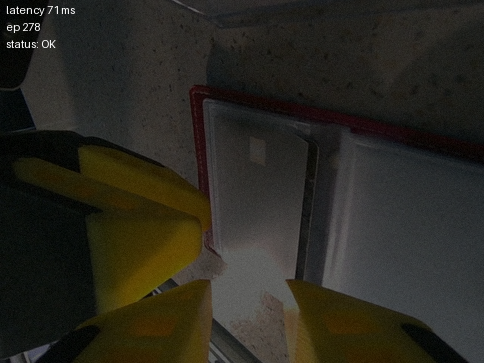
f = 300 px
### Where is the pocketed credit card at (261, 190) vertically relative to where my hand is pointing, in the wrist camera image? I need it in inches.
up: 0.5 inches

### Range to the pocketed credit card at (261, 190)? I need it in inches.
around 5.1 inches

